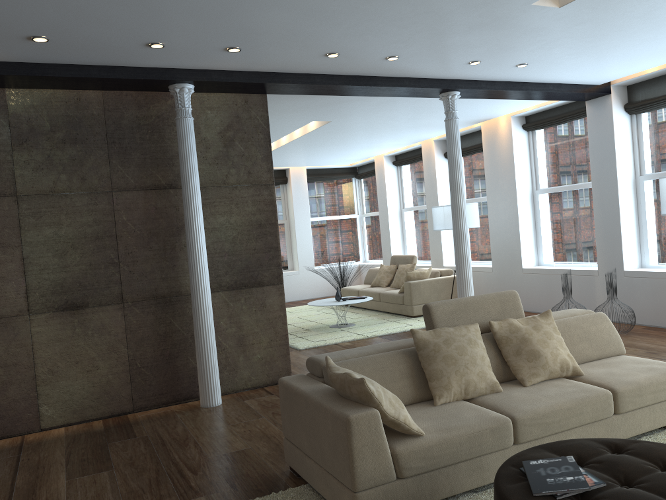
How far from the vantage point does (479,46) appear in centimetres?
519

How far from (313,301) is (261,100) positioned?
414 cm

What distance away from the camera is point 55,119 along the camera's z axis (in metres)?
5.05

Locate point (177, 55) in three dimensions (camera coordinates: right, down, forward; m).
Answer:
(-1.26, -1.57, 4.73)

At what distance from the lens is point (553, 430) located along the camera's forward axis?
333 cm

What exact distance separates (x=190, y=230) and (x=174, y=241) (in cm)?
31

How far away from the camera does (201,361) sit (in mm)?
5266

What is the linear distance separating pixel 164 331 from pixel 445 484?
324 cm

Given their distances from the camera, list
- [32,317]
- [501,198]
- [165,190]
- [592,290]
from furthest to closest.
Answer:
[501,198] > [592,290] > [165,190] > [32,317]

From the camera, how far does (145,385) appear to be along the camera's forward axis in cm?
534

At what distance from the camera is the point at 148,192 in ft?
17.6

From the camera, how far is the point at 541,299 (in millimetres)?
8702

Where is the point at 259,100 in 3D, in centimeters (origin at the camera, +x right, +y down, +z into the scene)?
(-73, -149, 582)

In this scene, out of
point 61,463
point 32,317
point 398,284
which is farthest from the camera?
point 398,284

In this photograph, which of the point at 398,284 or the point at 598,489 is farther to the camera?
the point at 398,284

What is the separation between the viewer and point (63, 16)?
12.4 ft

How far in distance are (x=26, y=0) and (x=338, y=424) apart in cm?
304

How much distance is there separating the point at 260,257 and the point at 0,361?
7.89ft

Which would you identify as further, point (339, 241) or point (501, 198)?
point (339, 241)

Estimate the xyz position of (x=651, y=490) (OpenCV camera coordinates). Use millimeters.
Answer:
(1252, 944, 2299)

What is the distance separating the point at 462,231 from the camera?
255 inches

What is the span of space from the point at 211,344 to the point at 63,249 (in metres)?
1.52

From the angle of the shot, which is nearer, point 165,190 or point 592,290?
point 165,190
